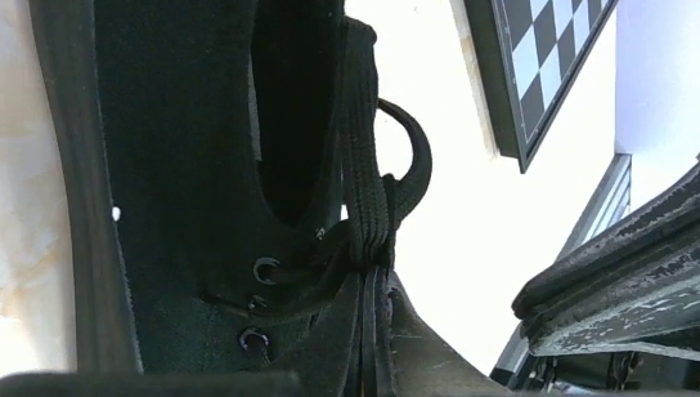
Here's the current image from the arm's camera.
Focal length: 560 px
(1) how far is it the spot at x=525, y=232 to the spot at x=453, y=329
[inches] A rough figure will do. Tell me briefly.
Solution: Roughly 5 in.
(2) The spot at x=267, y=143 from the spot at x=526, y=257, distance (inches)? A rough figure will do. Answer in a sentence.
Solution: It comes to 15 in.
(3) How much distance lies between the spot at x=193, y=177 and the spot at x=573, y=114, point to point (inches)? A rough figure will do. Tell me briefly.
Solution: About 18 in.
(4) Give me the range from the camera to the spot at x=526, y=257. [inches] A rough figure will do. Tell me briefly.
Solution: Somewhere near 19 in.
(5) Depth comparison between the spot at x=453, y=329 and the spot at x=193, y=177: which is farther? Tell me briefly.
Solution: Looks like the spot at x=453, y=329.
